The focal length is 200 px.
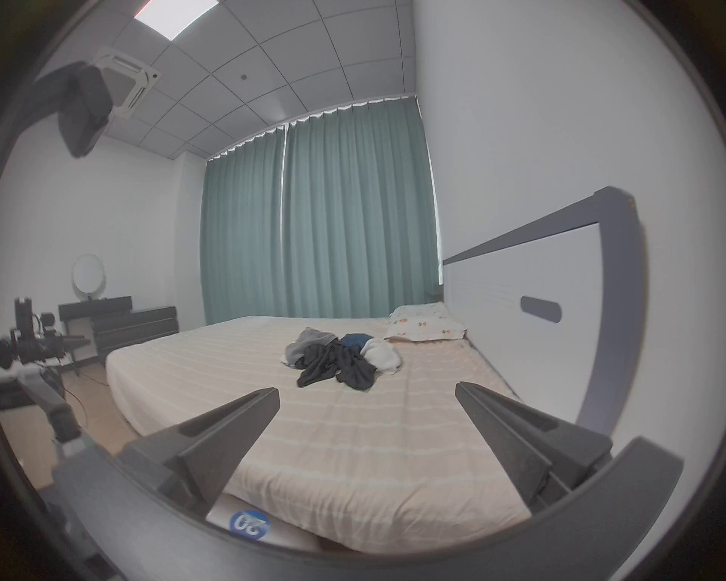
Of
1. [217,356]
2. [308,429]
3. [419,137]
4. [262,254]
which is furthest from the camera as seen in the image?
[262,254]

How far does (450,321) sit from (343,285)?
4.122ft

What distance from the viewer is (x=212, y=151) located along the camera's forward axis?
2169 mm

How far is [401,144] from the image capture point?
1770mm

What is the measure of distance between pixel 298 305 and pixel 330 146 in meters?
1.875

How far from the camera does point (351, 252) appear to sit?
1982mm

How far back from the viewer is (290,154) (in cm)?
203.3

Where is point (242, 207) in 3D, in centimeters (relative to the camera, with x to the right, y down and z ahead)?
(-160.0, -111.3, 223.7)

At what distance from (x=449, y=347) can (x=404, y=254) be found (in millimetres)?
1205

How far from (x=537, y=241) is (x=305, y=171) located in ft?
7.700

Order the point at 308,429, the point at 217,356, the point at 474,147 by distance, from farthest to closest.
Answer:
1. the point at 217,356
2. the point at 474,147
3. the point at 308,429

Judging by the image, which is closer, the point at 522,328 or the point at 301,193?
the point at 522,328

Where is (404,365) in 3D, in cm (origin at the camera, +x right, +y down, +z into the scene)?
(16.4, 29.0, 72.0)

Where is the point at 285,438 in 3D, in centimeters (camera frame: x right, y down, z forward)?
(-17.5, 33.4, 36.3)

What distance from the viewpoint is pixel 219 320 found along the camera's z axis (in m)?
2.469

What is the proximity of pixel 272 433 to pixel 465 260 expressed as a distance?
3.359ft

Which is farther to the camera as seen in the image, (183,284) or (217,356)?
(183,284)

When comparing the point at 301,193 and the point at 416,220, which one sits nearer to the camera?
the point at 416,220

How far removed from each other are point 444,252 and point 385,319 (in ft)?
2.335

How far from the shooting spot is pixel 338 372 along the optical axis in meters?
0.703

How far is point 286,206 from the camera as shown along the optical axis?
2093mm

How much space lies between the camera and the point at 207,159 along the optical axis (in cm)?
232.4

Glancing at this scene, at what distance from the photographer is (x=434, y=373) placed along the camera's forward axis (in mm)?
639
